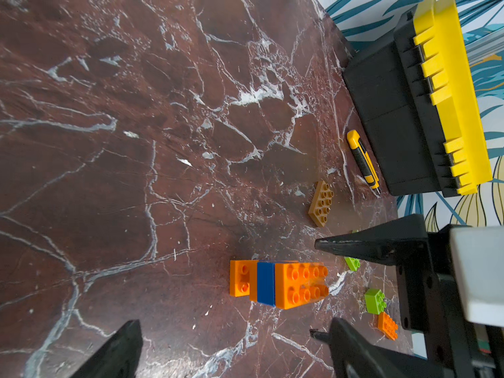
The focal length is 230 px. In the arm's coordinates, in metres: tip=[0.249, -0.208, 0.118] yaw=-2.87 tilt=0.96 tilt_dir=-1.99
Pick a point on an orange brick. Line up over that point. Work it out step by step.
Orange brick: at (301, 287)
Where the gripper would land: (141, 295)
Offset right in the image ≈ 0.104 m
Offset up in the image ≈ 0.003 m
Image right, in the arm's axes = (cos(yaw), sin(yaw)) = (cos(-2.87), sin(-2.87)) = (-0.963, -0.268)
Image up, in the arm's axes = (-sin(yaw), cos(yaw)) = (0.268, -0.963)
Move = offset right × image right + offset up × image up = 0.104 × (-0.963, -0.268) + 0.003 × (0.268, -0.963) = (-0.099, -0.031) m
Goal = tip + move = (0.249, -0.208) + (-0.099, -0.031) = (0.150, -0.239) m
Distance to move = √((-0.099)² + (-0.031)²) = 0.104 m
Lined up to begin with (within 0.02 m)? 0.104 ≥ 0.02, so no
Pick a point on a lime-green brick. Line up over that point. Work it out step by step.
Lime-green brick: at (375, 296)
Where the gripper would land: (141, 295)
Offset right in the image ≈ 0.404 m
Offset up in the image ≈ -0.042 m
Image right, in the arm's axes = (cos(yaw), sin(yaw)) = (cos(-2.87), sin(-2.87)) = (-0.963, -0.268)
Image up, in the arm's axes = (-sin(yaw), cos(yaw)) = (0.268, -0.963)
Move = offset right × image right + offset up × image up = 0.404 × (-0.963, -0.268) + (-0.042) × (0.268, -0.963) = (-0.400, -0.068) m
Goal = tip + move = (0.249, -0.208) + (-0.400, -0.068) = (-0.151, -0.276) m
Distance to move = √((-0.400)² + (-0.068)²) = 0.406 m
Lined up to begin with (within 0.02 m)? 0.406 ≥ 0.02, so no
